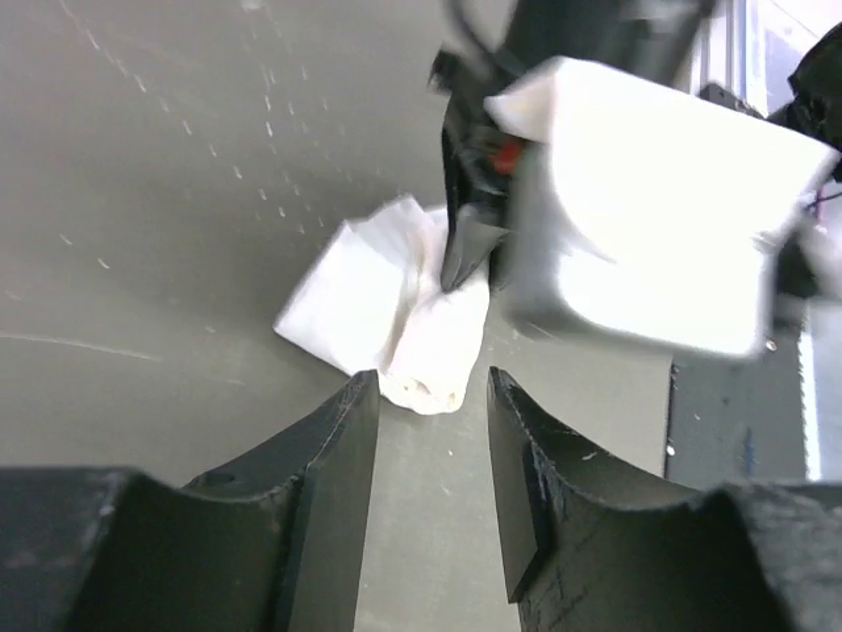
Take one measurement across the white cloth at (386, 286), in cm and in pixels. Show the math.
Actual size ≈ 8.5 cm
Endpoints: (325, 250), (481, 342)
Size in the image = √((481 − 325)² + (342 − 250)²) = 181 px
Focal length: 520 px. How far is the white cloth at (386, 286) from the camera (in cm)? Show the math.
Distance from the camera = focal length × actual size ÷ size in the image = 520 × 8.5 ÷ 181 = 24.4 cm
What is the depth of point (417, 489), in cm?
23.1
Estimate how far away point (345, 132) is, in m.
0.279
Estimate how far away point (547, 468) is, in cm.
7.8
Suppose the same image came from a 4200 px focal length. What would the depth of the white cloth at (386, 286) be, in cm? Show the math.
Distance from the camera = focal length × actual size ÷ size in the image = 4200 × 8.5 ÷ 181 = 197.2 cm
